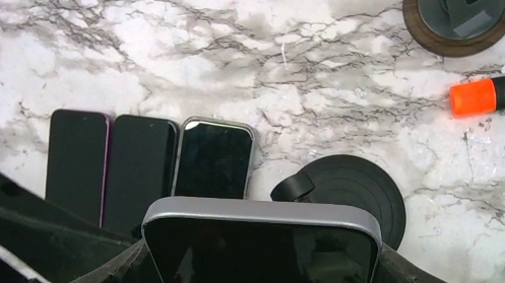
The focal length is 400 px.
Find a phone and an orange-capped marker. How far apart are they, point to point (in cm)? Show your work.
Phone: pixel (216, 148), depth ≈ 37.6 cm
Orange-capped marker: pixel (485, 96), depth ≈ 32.4 cm
Difference in the image plane ≈ 23.0 cm
Depth difference = 37.6 - 32.4 = 5.2 cm
Total distance = √(difference in the image plane² + depth difference²) = √(23.0² + 5.2²) = 23.6 cm
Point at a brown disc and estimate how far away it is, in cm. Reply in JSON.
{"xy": [446, 47], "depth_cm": 33.8}
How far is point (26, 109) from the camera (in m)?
0.432
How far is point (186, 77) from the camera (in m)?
0.393
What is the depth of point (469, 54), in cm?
33.8
